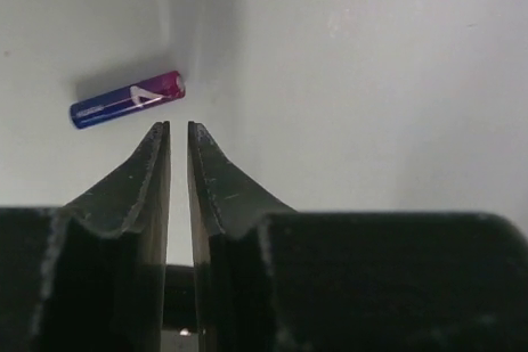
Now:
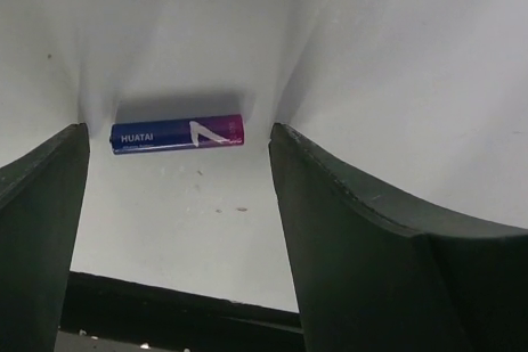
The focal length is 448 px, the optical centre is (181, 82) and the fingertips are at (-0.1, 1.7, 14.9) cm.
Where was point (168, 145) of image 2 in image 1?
[117, 111]
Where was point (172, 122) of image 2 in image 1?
[118, 91]
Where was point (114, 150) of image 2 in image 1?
[77, 126]
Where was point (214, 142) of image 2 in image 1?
[155, 101]
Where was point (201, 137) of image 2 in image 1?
[142, 99]
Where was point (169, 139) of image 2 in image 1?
[116, 107]
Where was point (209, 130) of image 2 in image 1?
[148, 91]
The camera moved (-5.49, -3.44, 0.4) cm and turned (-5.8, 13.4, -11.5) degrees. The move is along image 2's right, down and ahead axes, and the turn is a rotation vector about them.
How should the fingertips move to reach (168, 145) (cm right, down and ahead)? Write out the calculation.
In image 1: (117, 111)
Lens distortion: small
With the camera's turn undone = (117, 111) rotated by (5.8, -13.4, 11.5) degrees = (5, 41)
Disparity in x = 5 − 168 = -163 px
Pixels from centre = 5 − 181 = -176 px
Depth = (focal length × move right − pixels from centre × move ahead) / disparity = (448 × (-5.49) − (-176) × 0.4) / (-163) = (-2459.52 − (-70.4)) / (-163) = -2389.12 / (-163) = 14.7 cm
Right of the camera = (x − centre x) × depth / focal length = (168 − 181) × 14.7 / 448 = -0.4 cm
Down from the camera = (y − centre y) × depth / focal length = (145 − 82) × 14.7 / 448 = 2.1 cm
Offset = (right, down, depth) − fingertips = (-0.4, 2.1, 14.7) − (-0.1, 1.7, 14.9) = (-0.3, 0.4, -0.2) cm
If I closed now, would that point be between the fingertips? yes
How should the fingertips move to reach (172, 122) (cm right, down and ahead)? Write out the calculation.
In image 1: (118, 91)
Lens distortion: small
With the camera's turn undone = (118, 91) rotated by (5.8, -13.4, 11.5) degrees = (10, 20)
Disparity in x = 10 − 172 = -162 px
Pixels from centre = 10 − 181 = -171 px
Depth = (focal length × move right − pixels from centre × move ahead) / disparity = (448 × (-5.49) − (-171) × 0.4) / (-162) = (-2459.52 − (-68.4)) / (-162) = -2391.12 / (-162) = 14.8 cm
Right of the camera = (x − centre x) × depth / focal length = (172 − 181) × 14.8 / 448 = -0.3 cm
Down from the camera = (y − centre y) × depth / focal length = (122 − 82) × 14.8 / 448 = 1.3 cm
Offset = (right, down, depth) − fingertips = (-0.3, 1.3, 14.8) − (-0.1, 1.7, 14.9) = (-0.2, -0.4, -0.1) cm
If I closed now, would that point be between the fingertips? yes
